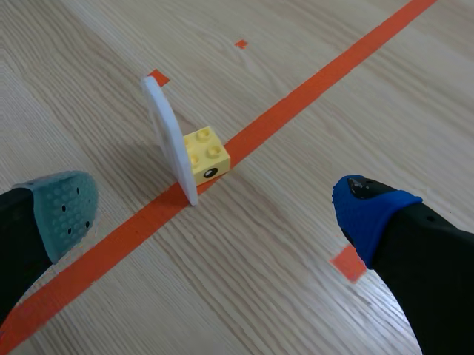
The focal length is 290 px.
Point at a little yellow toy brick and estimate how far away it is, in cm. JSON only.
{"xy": [205, 151], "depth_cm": 19.7}
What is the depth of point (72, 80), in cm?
25.3
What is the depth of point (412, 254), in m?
0.077
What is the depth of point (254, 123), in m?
0.235
